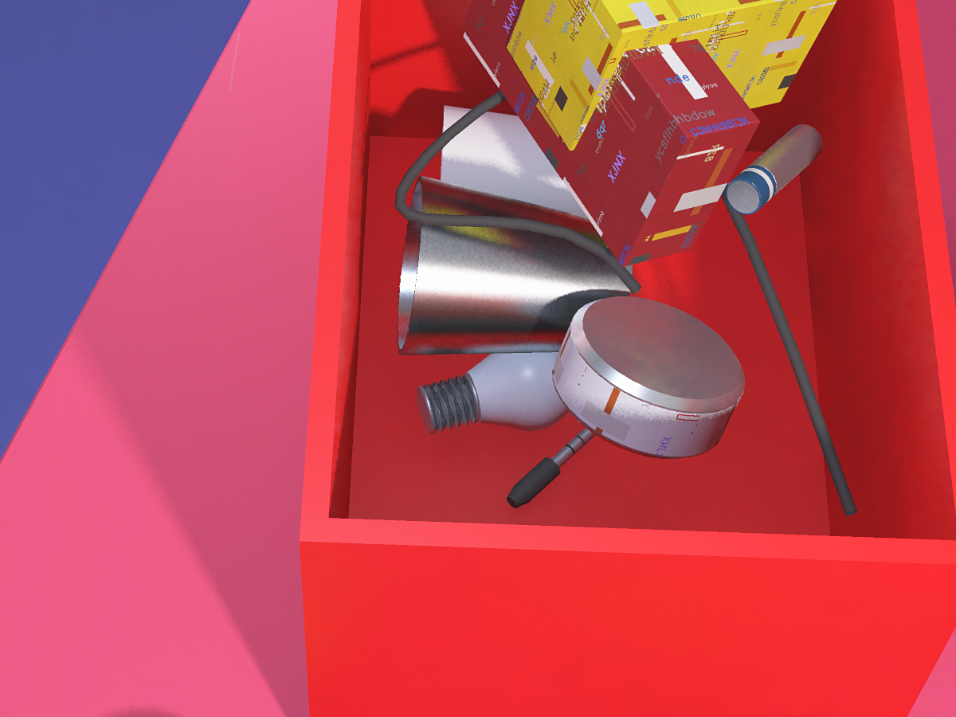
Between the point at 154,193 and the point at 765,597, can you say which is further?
the point at 154,193

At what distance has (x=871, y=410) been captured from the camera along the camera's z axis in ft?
3.15

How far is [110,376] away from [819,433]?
37.7 cm

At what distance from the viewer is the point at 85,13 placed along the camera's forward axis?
219.4 cm

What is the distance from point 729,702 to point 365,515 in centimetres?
22.4

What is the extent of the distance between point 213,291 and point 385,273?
9.2 cm

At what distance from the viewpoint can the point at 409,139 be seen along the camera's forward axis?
1.17 m

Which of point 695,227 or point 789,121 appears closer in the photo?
point 695,227

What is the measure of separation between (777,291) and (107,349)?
35.5cm

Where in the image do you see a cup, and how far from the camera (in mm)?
(493, 276), 981 mm

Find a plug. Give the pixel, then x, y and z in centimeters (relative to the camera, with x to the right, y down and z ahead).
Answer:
[546,472], at (3.4, 5.6, 104.2)

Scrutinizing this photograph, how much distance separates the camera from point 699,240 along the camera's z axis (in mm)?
1138

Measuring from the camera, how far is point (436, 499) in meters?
1.04

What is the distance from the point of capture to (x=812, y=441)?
107.1 cm

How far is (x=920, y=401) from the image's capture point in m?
0.86

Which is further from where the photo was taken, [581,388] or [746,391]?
[746,391]

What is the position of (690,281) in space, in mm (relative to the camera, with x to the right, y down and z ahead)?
(114, -41, 1122)

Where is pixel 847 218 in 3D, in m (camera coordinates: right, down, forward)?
(0.181, -0.069, 1.030)

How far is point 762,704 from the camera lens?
90.2cm
